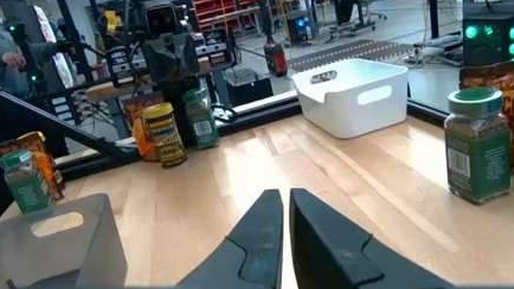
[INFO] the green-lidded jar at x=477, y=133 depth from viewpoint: 35.1 cm
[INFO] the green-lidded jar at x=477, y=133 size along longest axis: 11.3 cm
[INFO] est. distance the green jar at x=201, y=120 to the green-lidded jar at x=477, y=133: 43.7 cm
